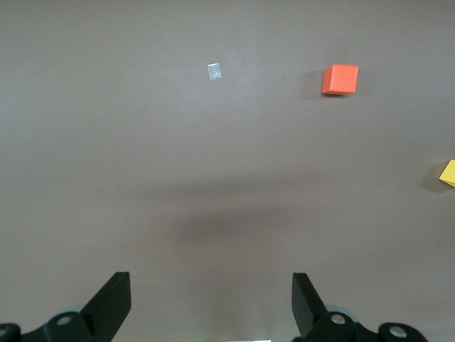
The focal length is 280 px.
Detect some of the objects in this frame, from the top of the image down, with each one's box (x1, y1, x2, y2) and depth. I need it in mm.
- small silver square: [208, 63, 222, 80]; 557 mm
- red cube: [322, 64, 358, 95]; 517 mm

